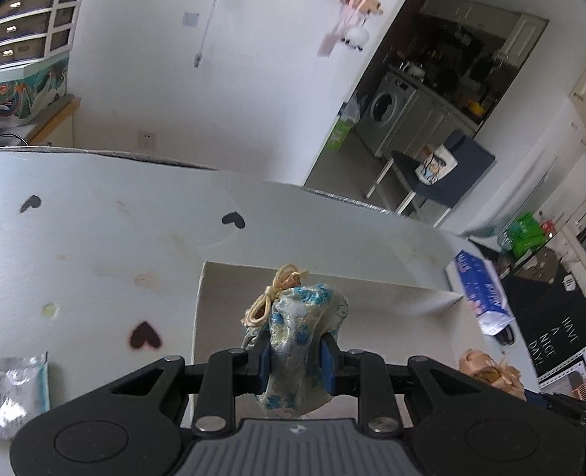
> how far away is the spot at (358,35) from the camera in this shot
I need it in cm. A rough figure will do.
86 cm
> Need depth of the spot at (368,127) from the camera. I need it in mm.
2912 mm
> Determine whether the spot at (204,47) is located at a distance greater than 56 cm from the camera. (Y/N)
Y
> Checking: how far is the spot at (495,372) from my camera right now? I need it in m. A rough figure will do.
0.19 m
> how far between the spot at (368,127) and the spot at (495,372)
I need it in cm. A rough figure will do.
308 cm
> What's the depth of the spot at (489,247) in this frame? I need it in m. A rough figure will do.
1.51 m
